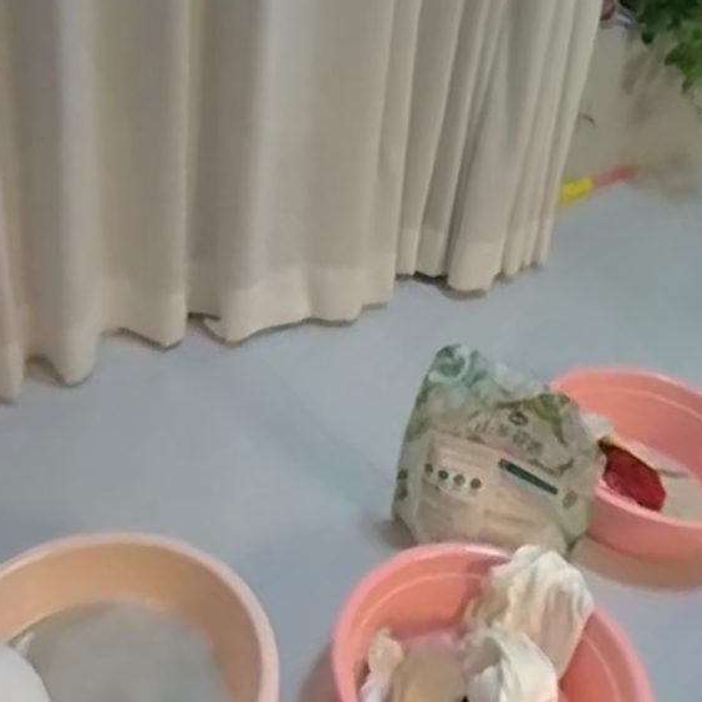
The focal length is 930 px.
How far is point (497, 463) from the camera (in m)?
1.021
